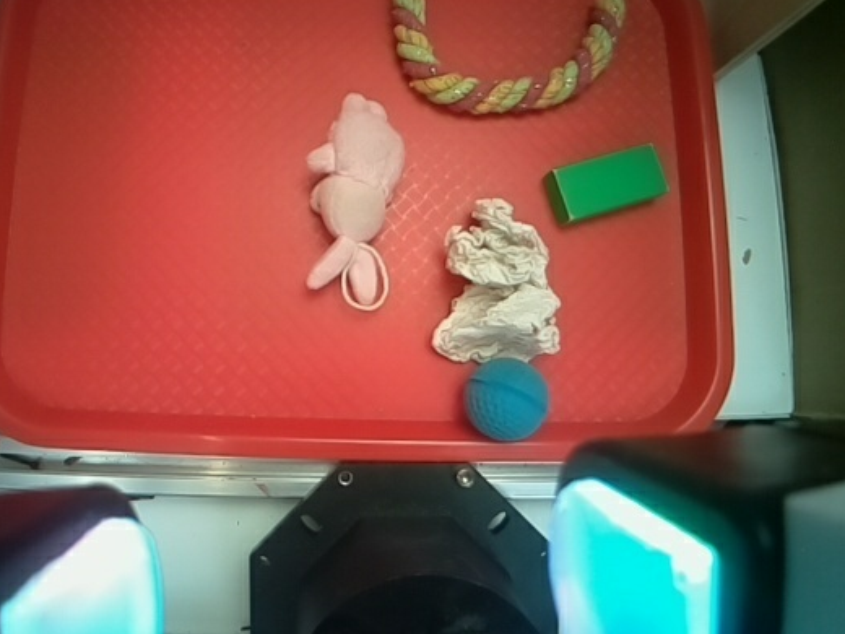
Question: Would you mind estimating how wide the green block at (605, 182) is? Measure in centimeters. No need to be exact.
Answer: 3 centimeters

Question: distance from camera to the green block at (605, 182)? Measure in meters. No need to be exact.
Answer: 0.28 meters

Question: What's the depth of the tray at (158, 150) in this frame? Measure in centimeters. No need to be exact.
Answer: 29 centimeters

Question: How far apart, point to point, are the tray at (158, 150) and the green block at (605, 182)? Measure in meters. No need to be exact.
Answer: 0.24 meters

